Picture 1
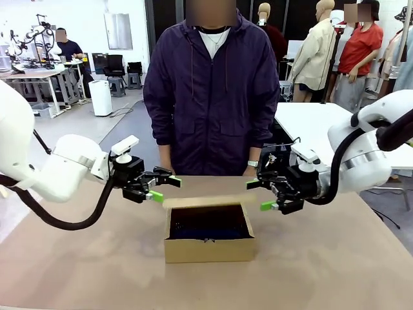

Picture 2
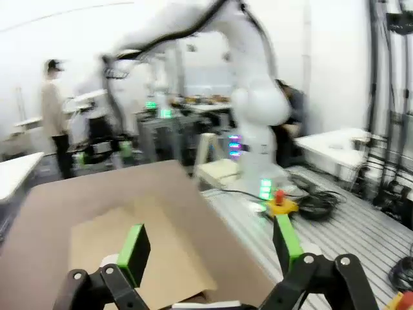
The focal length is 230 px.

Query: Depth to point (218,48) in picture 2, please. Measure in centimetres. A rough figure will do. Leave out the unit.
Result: 354
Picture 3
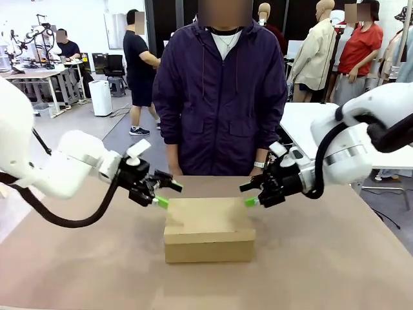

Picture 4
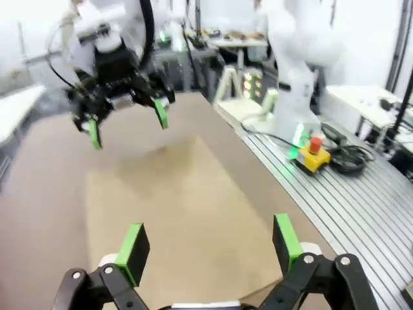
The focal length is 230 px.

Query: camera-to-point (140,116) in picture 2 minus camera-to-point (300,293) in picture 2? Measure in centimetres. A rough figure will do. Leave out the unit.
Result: 253
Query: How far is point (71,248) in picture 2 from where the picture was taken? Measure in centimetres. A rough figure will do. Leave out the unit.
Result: 34
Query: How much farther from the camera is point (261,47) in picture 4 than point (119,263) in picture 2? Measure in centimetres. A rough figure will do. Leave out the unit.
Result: 233
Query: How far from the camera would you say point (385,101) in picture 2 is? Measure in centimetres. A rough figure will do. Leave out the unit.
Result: 170
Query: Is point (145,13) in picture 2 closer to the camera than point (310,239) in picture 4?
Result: no
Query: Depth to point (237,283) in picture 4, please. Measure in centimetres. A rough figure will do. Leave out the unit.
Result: 19
